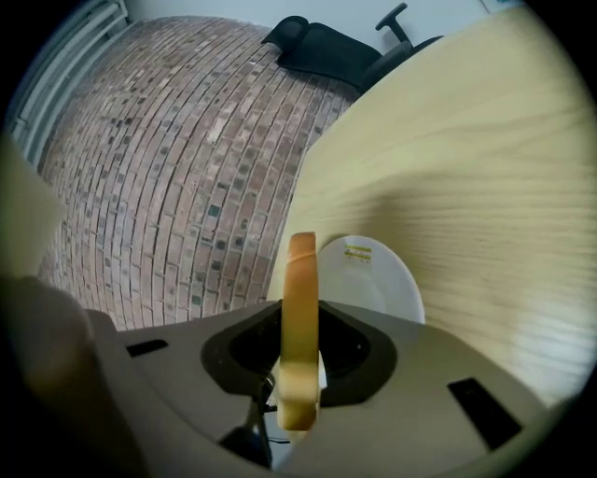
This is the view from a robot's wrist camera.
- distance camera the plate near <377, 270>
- Maybe 104 mm.
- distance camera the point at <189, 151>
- Maybe 426 mm.
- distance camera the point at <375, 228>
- Maybe 125 mm.
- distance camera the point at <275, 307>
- Maybe 87 mm.
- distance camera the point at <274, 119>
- Maybe 533 mm.
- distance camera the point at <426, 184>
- Maybe 84 mm.
